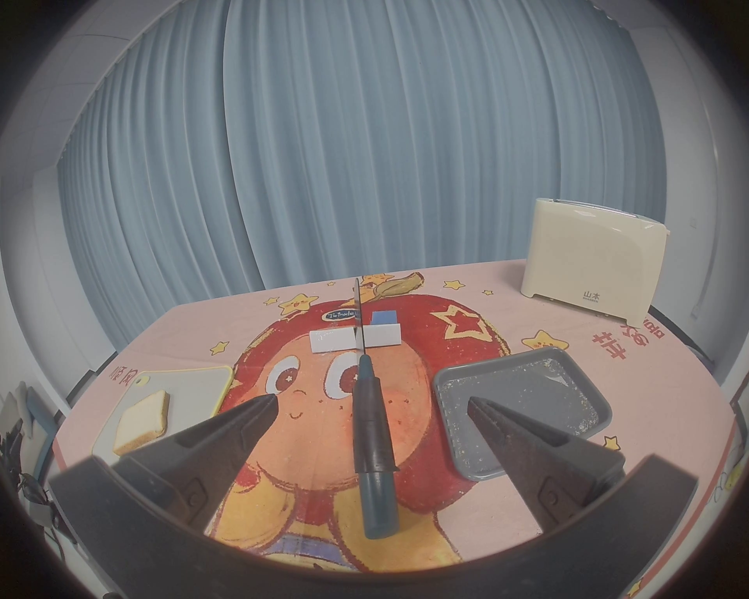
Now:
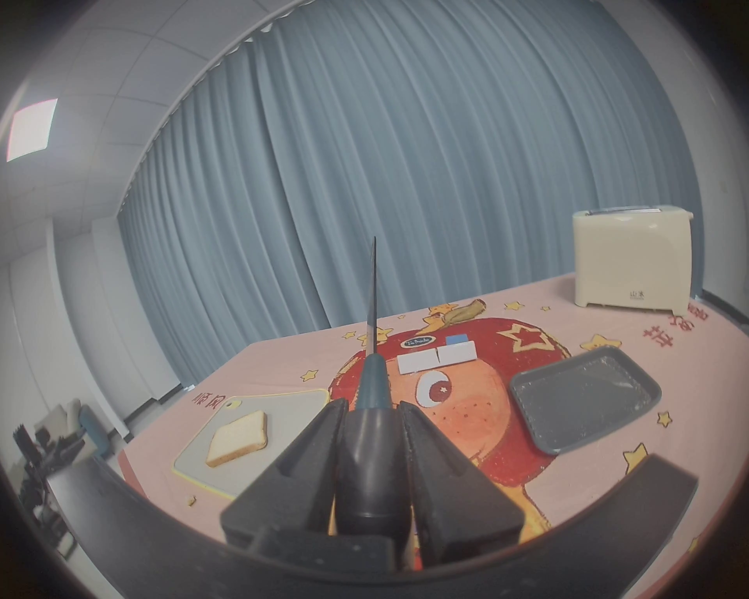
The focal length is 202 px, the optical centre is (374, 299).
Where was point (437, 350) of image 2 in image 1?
[358, 328]
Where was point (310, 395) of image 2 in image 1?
[214, 372]
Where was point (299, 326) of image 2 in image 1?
[232, 286]
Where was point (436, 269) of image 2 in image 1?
[381, 236]
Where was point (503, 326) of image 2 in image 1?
[439, 306]
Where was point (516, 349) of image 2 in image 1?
[449, 335]
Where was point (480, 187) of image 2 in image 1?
[440, 158]
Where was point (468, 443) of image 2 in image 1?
hidden
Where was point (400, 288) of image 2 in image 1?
[341, 253]
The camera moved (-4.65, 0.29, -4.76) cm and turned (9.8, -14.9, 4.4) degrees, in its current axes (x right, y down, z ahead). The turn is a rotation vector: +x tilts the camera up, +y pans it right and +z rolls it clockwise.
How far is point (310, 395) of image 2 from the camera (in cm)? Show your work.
Match in image 1: (214, 372)
Lens distortion: too large to triangulate
Estimated depth: about 30.4 cm
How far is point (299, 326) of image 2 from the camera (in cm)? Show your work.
Match in image 1: (232, 286)
Lens distortion: too large to triangulate
Estimated depth: about 122.8 cm
